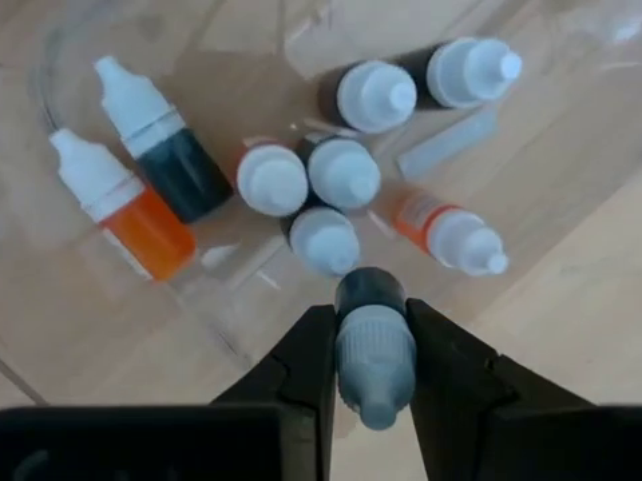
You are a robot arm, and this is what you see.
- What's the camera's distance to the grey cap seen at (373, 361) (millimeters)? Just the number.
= 74
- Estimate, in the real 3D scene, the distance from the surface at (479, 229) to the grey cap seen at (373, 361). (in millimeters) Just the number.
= 65
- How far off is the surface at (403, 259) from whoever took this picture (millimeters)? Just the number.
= 166
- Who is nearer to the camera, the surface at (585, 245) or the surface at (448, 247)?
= surface at (448, 247)
